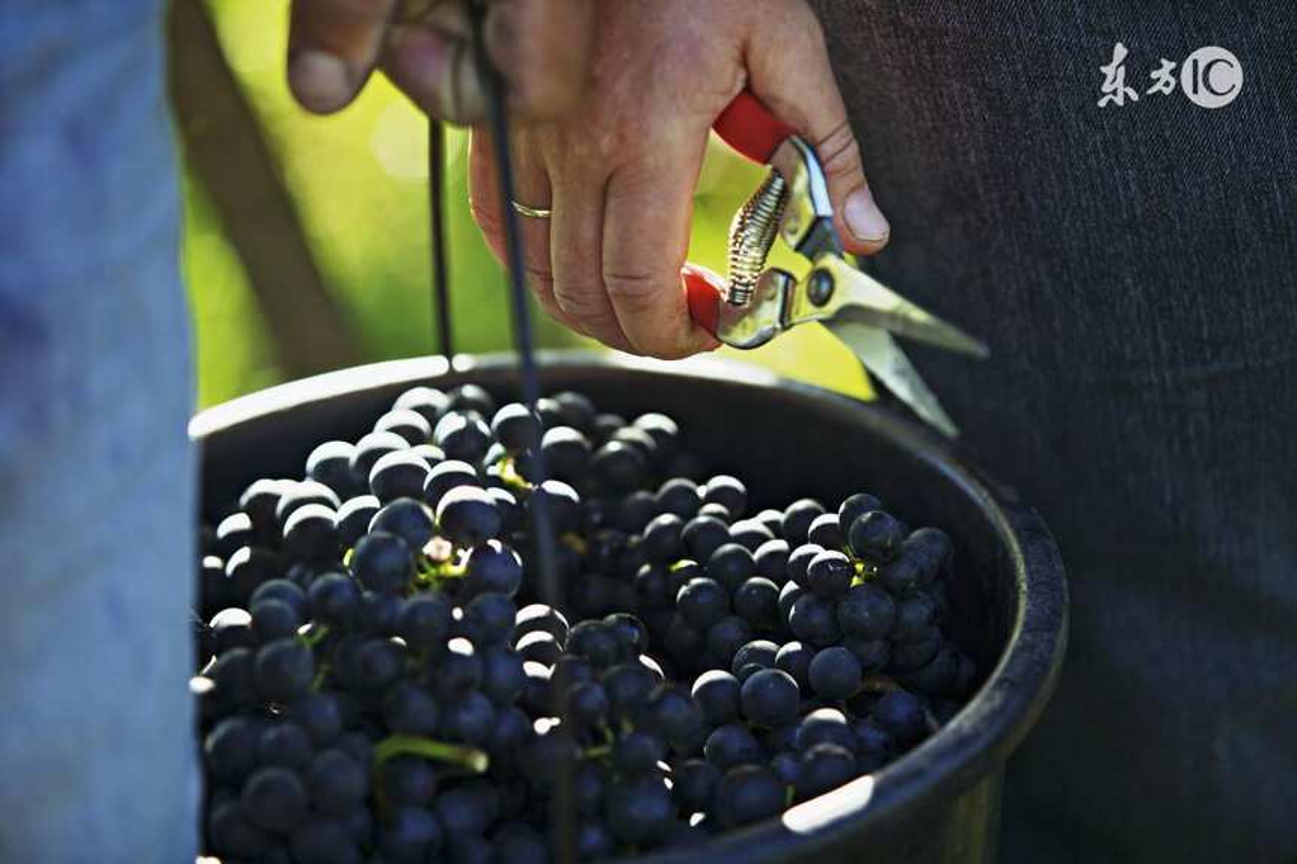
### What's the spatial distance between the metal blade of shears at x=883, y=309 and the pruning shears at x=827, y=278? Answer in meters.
0.017 m

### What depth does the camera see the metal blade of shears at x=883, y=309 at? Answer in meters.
0.584 m

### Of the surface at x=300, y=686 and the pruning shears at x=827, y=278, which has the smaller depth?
the surface at x=300, y=686

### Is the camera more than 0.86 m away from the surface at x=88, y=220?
no

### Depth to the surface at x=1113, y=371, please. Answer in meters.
0.656 m

